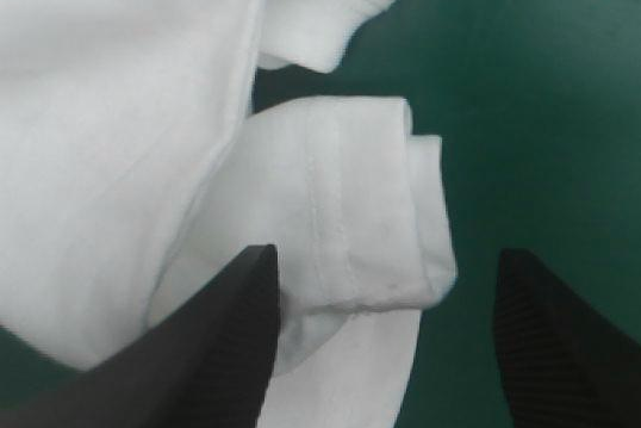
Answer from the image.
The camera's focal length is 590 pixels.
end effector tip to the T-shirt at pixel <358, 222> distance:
17 mm
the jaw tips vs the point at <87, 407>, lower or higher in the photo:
higher
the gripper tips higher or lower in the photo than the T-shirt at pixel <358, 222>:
lower
